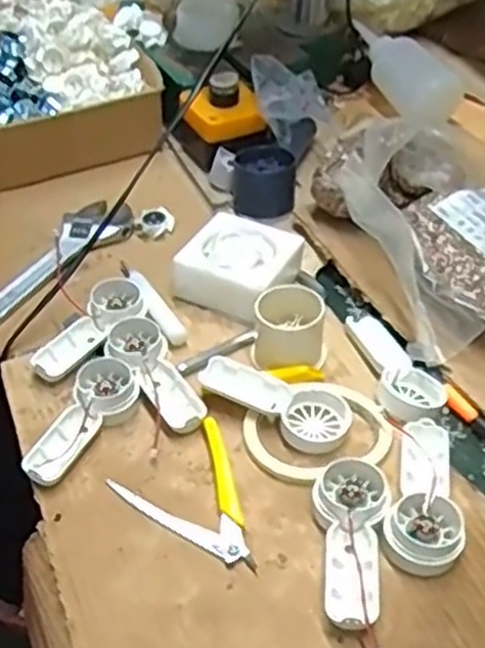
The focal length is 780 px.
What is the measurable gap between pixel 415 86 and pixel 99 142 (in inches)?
12.82

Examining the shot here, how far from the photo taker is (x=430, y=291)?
0.610 meters

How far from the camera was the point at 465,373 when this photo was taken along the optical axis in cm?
59.6

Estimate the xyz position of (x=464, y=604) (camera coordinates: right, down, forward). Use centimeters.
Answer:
(13.3, 16.8, 46.2)

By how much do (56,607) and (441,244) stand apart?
0.402 m

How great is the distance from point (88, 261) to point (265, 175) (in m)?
0.179

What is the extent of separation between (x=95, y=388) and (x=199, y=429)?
83mm

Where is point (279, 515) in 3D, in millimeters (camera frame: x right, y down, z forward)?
(25, 127, 506)

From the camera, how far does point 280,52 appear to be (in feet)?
2.784

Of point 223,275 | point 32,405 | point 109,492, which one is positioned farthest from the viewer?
point 223,275

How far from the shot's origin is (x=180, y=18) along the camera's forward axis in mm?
872

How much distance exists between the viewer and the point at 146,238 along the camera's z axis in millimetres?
729

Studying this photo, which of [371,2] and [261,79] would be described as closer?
[261,79]

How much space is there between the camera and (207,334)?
0.635m

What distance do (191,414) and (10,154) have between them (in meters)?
0.369

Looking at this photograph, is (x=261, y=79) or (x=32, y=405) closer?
(x=32, y=405)

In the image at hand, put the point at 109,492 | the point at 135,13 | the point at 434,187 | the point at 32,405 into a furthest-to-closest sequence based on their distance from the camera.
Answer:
the point at 135,13 → the point at 434,187 → the point at 32,405 → the point at 109,492

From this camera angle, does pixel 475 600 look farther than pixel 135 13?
No

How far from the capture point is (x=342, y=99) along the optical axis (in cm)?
91.6

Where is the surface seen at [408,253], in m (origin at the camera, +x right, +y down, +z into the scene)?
(0.123, -0.051, 0.607)

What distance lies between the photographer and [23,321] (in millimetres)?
631

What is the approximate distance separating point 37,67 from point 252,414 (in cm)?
50.2

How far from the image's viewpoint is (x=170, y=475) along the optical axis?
0.531 m
